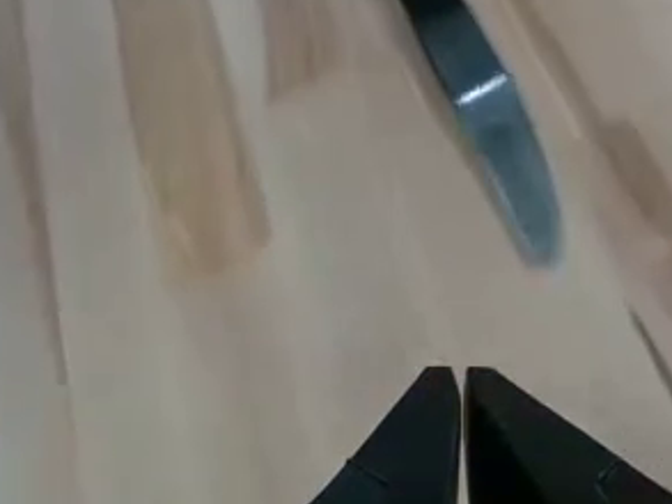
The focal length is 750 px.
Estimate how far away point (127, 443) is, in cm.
23.4
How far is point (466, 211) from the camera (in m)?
0.214
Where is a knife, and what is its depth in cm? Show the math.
Location: (469, 69)
Endpoints: (436, 73), (492, 46)
Span in pixels = √((492 − 436)² + (73 − 46)²) = 62 px
Real span ≈ 1.8 cm
Depth = focal length × real span ÷ span in pixels = 750 × 1.8 ÷ 62 = 21.8 cm
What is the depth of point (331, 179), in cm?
23.5
